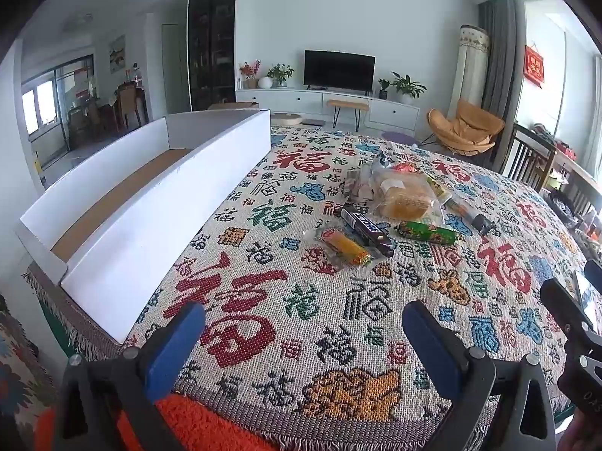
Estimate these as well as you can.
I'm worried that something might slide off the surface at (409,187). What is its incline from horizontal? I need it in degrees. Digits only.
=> 8
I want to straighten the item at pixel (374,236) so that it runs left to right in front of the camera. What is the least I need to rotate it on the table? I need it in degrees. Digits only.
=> 67
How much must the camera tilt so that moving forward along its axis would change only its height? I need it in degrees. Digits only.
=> 51
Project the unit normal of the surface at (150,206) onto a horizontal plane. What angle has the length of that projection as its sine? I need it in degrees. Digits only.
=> 89
